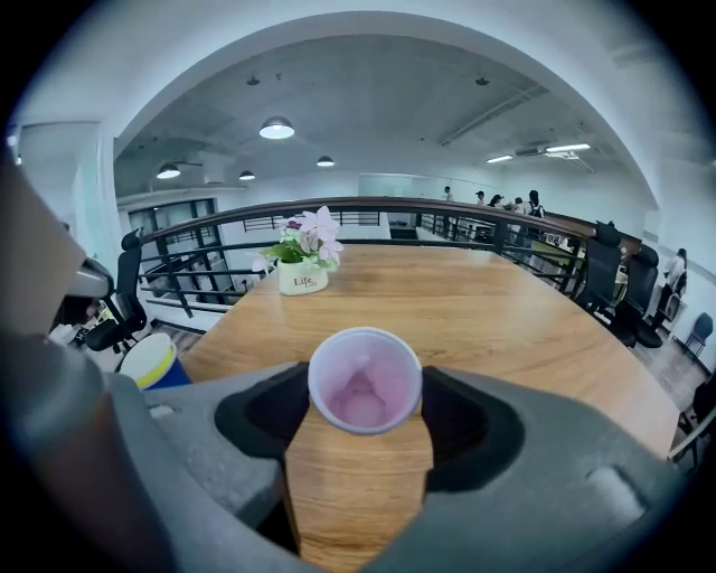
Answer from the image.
Along the camera's viewing axis, the point at 484,307 is 34.3 cm out.
Along the camera's viewing axis, the point at 434,260 is 62.6 cm out.
Going straight from the point at 385,202 to the point at 311,265 covers 66.5 cm.
In this photo, of the point at 370,184 and the point at 385,202, the more distant one is the point at 370,184.
